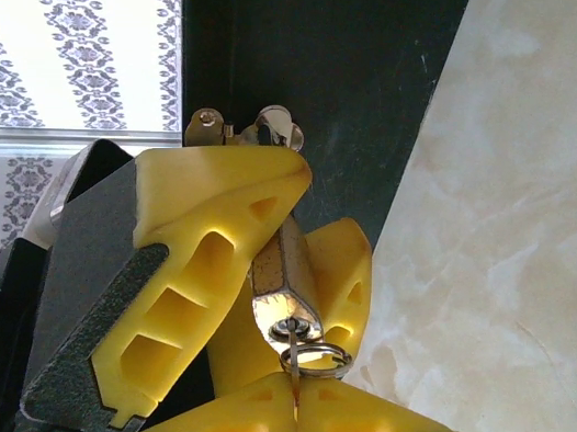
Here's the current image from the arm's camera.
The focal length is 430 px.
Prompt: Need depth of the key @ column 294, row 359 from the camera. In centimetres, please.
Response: The key @ column 294, row 359 appears at a camera distance of 8.7 centimetres.

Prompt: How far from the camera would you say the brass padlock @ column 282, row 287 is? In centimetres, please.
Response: The distance between the lens and the brass padlock @ column 282, row 287 is 8.4 centimetres.

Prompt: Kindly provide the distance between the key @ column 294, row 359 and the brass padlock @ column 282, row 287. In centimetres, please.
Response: Between the key @ column 294, row 359 and the brass padlock @ column 282, row 287, the distance is 1.6 centimetres.

